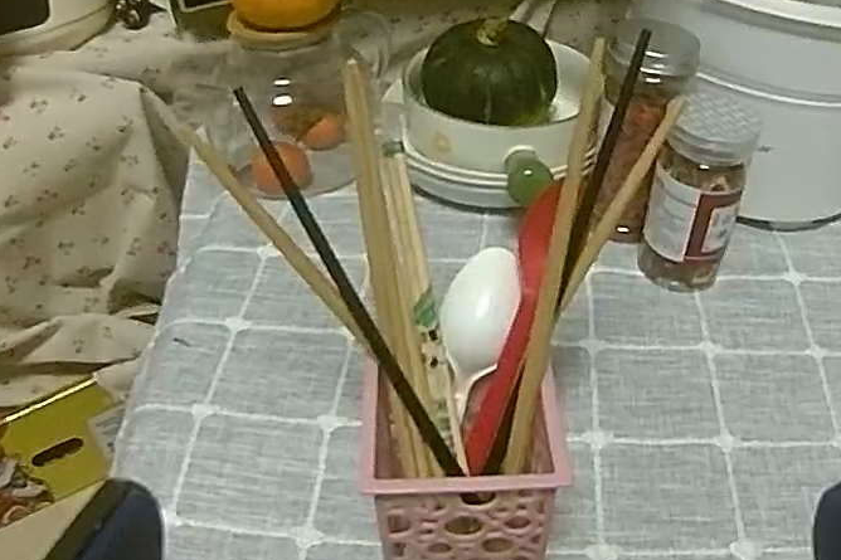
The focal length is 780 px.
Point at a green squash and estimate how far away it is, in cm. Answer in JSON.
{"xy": [494, 73], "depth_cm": 52.6}
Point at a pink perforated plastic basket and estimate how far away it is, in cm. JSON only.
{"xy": [466, 539], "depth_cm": 29.3}
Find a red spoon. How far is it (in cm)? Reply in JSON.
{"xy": [535, 227], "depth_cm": 30.2}
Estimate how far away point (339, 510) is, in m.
0.365
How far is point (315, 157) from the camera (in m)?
0.596
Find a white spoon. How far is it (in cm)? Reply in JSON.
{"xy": [480, 306], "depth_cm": 31.1}
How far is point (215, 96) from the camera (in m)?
0.549
